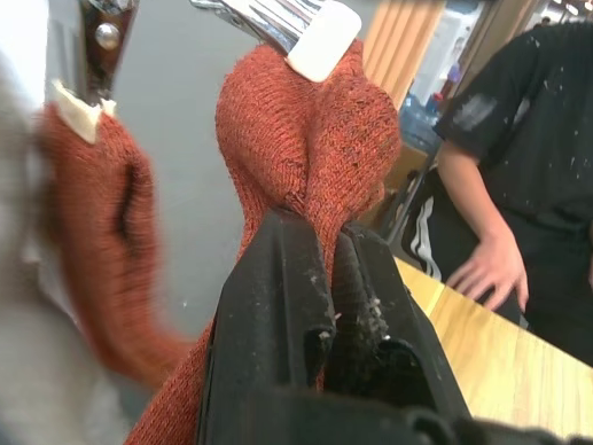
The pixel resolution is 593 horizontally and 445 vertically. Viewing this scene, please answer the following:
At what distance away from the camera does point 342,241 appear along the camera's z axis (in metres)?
0.083

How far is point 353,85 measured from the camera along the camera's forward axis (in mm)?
104

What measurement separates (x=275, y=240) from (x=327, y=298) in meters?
0.014

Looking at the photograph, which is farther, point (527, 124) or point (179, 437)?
point (527, 124)

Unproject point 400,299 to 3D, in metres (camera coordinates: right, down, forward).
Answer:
(0.016, 0.012, 0.071)

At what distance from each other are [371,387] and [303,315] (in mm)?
16

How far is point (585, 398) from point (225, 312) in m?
0.512

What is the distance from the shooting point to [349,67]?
0.111 m

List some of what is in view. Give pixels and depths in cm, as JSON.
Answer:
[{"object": "rust-red sock", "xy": [305, 134], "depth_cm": 10.1}]

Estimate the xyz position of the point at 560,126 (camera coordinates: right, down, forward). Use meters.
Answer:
(0.502, -0.183, 0.882)

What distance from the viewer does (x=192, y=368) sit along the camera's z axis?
79 mm

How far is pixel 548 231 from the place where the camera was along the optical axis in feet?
3.185

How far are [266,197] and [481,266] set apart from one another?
0.838 m

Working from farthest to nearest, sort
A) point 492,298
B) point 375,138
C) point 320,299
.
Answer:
point 492,298, point 375,138, point 320,299

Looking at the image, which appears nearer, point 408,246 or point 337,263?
point 337,263

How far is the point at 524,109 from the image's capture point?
90.0 cm

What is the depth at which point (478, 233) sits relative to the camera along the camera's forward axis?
89.7cm

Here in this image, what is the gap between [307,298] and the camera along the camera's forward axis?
64mm
